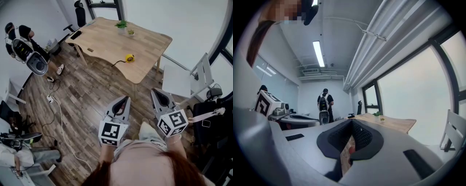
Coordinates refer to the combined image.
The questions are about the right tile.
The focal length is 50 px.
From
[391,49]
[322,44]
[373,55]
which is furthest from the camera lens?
[322,44]

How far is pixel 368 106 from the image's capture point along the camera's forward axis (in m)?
2.26

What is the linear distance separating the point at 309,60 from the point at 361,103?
329.7 cm

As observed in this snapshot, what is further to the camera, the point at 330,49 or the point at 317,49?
the point at 330,49

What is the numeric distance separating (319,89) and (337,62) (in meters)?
1.98

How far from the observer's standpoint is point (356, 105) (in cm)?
274.3

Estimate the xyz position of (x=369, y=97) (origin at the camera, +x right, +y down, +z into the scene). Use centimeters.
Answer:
(70.6, 19.4, 225.0)

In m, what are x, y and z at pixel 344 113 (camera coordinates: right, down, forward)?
(-0.439, 1.181, 3.077)

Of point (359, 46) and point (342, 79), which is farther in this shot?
point (342, 79)

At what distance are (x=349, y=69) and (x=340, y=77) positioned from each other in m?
0.76

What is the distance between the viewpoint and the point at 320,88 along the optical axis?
3.14 meters

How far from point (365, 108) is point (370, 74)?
1.54 meters

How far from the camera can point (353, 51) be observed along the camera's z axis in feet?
7.11

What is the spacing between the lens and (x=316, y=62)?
2.43 meters

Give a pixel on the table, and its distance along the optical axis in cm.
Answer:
(393,123), 60.4 cm

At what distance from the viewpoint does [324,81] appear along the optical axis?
329.7cm

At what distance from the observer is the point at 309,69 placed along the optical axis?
97.48 inches

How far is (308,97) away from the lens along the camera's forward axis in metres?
2.86
